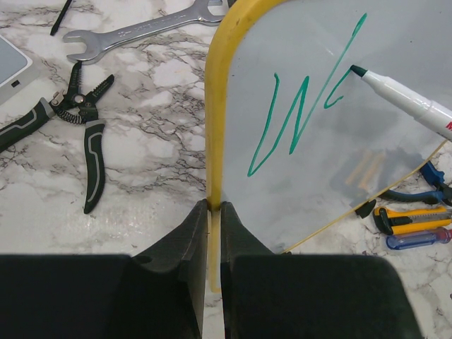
To line up with the wrench at pixel [99, 42], the gripper must shift left.
To line up with the whiteboard at pixel [278, 207], the gripper must shift right.
To line up with the marker at pixel [432, 114], the gripper must shift right.
Only counting the approach direction, the marker at pixel [432, 114] is forward of the fingertip plane by 1 cm.
Along the tool axis, the wrench at pixel [99, 42] sits beyond the tool tip by 26 cm.
